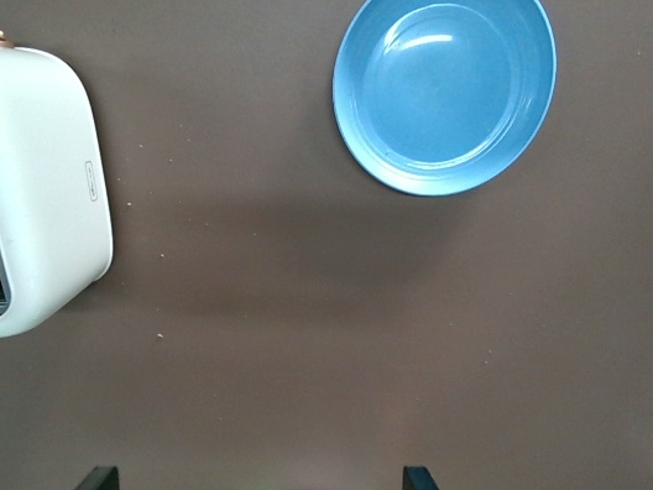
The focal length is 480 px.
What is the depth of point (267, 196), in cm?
50.2
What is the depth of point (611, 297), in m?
0.533
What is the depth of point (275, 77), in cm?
45.7
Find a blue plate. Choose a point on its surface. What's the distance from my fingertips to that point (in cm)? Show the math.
Where the fingertips would meet: pixel (263, 475), depth: about 16.4 cm
Blue plate: pixel (444, 76), depth: about 44.6 cm
Ahead = object depth - fingertip depth = 44.6 - 16.4 = 28.2 cm
Right of the fingertips: about 15.2 cm
Down from the fingertips: about -26.7 cm
Straight-line distance = sqrt(ahead^2 + right^2 + down^2) = sqrt(28.2^2 + 15.2^2 + (-26.7)^2) = 41.7 cm
